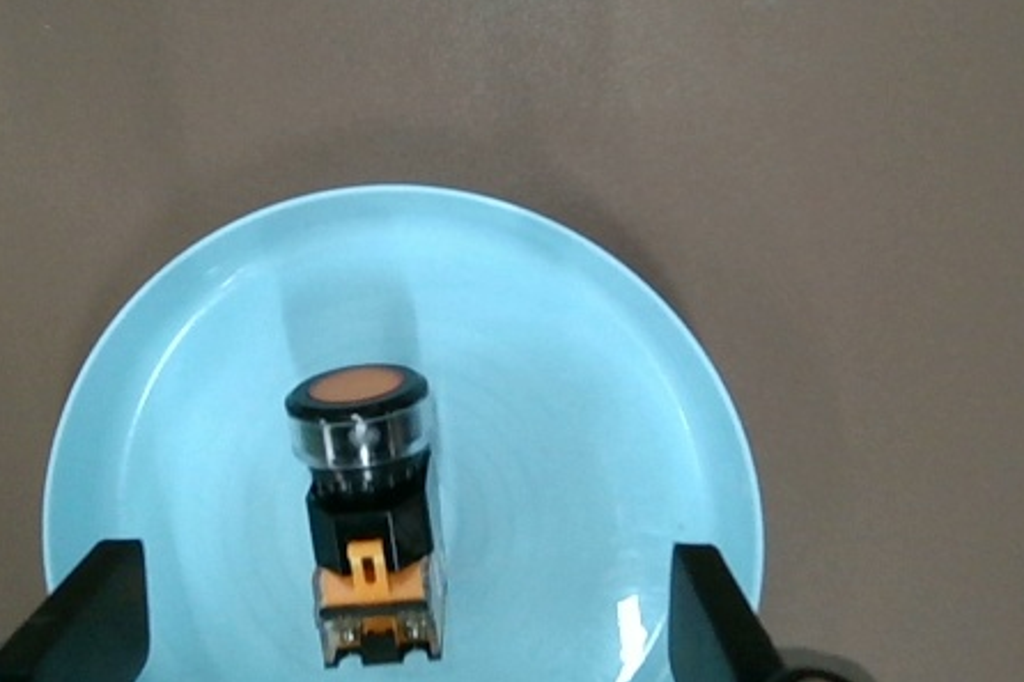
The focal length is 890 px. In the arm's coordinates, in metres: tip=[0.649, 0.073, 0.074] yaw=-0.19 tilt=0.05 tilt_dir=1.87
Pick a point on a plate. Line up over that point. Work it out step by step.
Plate: pixel (572, 409)
Spot straight below the gripper: (426, 509)
Error right in the picture ≈ 0.037 m
Error up in the picture ≈ 0.017 m
Picture right, in the arm's axes = (cos(yaw), sin(yaw)) = (cos(-0.19), sin(-0.19)) = (0.982, -0.189)
Picture up, in the arm's axes = (-sin(yaw), cos(yaw)) = (0.189, 0.982)
Move = error right × picture right + error up × picture up = 0.037 × (0.982, -0.189) + 0.017 × (0.189, 0.982) = (0.040, 0.010) m
New position = tip + move = (0.649, 0.073) + (0.040, 0.010) = (0.689, 0.083) m
Length of the move = √(0.040² + 0.010²) = 0.041 m
Lined up before the move (within 0.02 m)? 0.041 ≥ 0.02, so no
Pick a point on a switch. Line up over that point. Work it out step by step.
Switch: pixel (361, 487)
Spot straight below the gripper: (426, 509)
Error right in the picture ≈ -0.014 m
Error up in the picture ≈ 0.006 m
Picture right, in the arm's axes = (cos(yaw), sin(yaw)) = (cos(-0.19), sin(-0.19)) = (0.982, -0.189)
Picture up, in the arm's axes = (-sin(yaw), cos(yaw)) = (0.189, 0.982)
Move = error right × picture right + error up × picture up = -0.014 × (0.982, -0.189) + 0.006 × (0.189, 0.982) = (-0.013, 0.009) m
New position = tip + move = (0.649, 0.073) + (-0.013, 0.009) = (0.636, 0.082) m
Length of the move = √((-0.013)² + 0.009²) = 0.016 m
Lined up before the move (within 0.02 m)? 0.016 < 0.02, so yes
